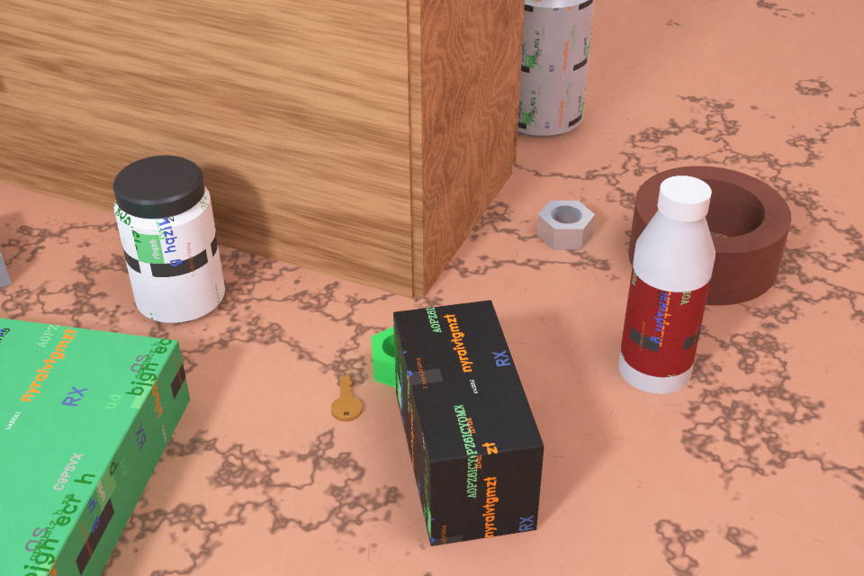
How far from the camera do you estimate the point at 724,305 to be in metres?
0.782

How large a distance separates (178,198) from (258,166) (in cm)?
8.7

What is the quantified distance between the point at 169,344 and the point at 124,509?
106 millimetres

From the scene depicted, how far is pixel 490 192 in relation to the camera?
87.7 cm

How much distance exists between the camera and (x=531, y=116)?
948mm

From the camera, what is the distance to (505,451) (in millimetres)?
576

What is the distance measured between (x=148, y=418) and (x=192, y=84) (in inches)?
9.77

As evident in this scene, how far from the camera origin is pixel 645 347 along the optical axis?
0.692m

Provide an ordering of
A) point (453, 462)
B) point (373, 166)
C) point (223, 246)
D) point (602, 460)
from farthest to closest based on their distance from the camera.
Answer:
1. point (223, 246)
2. point (373, 166)
3. point (602, 460)
4. point (453, 462)

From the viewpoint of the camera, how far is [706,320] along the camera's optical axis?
0.769 meters

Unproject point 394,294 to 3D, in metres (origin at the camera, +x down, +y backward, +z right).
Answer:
(0.005, -0.794, -0.028)

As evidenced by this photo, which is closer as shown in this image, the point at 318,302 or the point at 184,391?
the point at 184,391

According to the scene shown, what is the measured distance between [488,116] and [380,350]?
0.710 ft

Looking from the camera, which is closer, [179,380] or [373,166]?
[179,380]

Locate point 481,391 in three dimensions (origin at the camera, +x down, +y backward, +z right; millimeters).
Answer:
(59, -611, 28)

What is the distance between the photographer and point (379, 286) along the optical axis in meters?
0.797

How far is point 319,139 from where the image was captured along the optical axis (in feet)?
2.415
